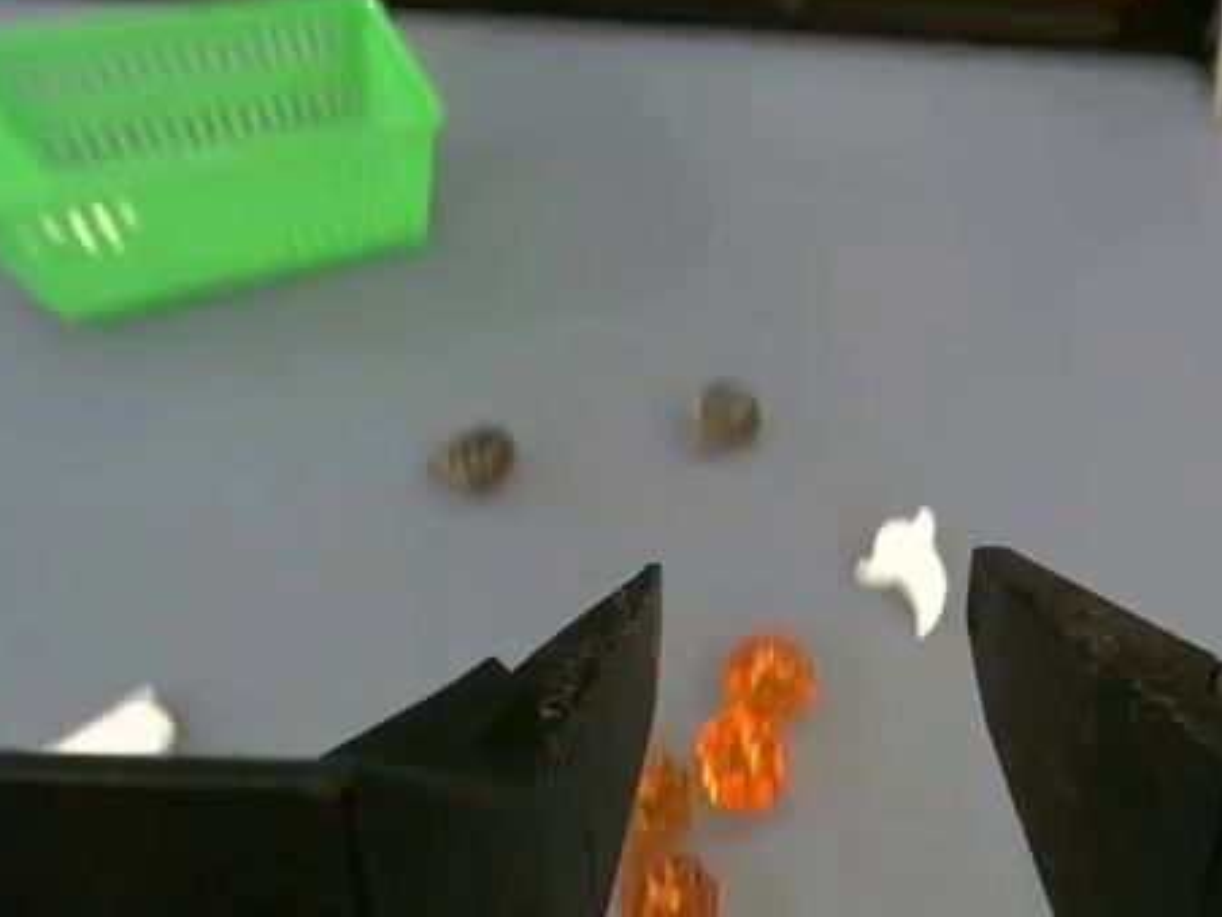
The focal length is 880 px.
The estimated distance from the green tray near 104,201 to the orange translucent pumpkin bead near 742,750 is 0.258 meters.
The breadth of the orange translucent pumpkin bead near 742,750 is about 0.022 meters.
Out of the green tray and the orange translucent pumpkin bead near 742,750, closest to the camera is the orange translucent pumpkin bead.
